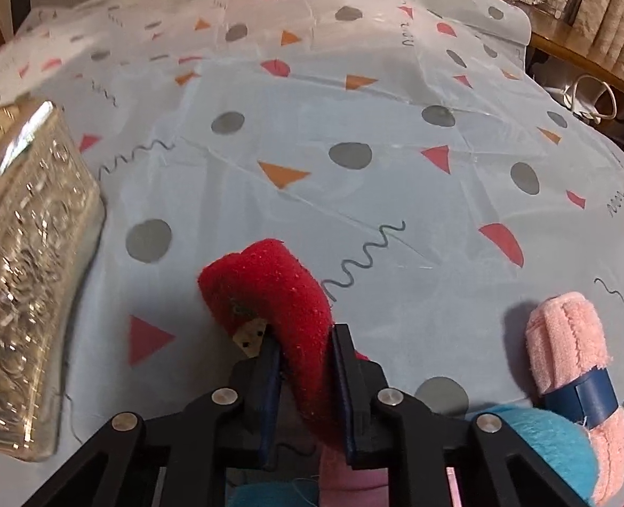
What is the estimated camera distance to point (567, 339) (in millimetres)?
127

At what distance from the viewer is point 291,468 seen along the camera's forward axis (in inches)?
4.95

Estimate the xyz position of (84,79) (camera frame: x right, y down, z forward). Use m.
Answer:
(-0.294, -0.224, 0.301)

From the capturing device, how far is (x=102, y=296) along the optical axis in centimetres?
16.3

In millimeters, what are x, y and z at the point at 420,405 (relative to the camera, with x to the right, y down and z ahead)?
(28, 39, 74)

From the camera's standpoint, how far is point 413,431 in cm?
6.5

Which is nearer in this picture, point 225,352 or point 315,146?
point 225,352

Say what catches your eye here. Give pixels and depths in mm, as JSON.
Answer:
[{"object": "tablecloth", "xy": [367, 103], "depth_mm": 262}, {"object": "red plush toy", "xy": [273, 295], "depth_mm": 101}]

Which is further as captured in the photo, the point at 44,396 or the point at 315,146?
the point at 315,146

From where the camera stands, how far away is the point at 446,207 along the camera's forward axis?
0.21 metres

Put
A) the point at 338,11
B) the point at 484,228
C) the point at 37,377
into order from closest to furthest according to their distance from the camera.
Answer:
1. the point at 37,377
2. the point at 484,228
3. the point at 338,11

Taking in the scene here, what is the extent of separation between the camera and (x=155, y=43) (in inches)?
13.98

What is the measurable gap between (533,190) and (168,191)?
0.28 meters

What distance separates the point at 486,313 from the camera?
0.17 m

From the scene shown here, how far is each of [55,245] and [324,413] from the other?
15.0 centimetres

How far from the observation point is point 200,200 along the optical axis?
0.664 ft

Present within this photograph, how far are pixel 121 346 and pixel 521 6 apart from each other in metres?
1.23

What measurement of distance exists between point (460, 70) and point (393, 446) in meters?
0.38
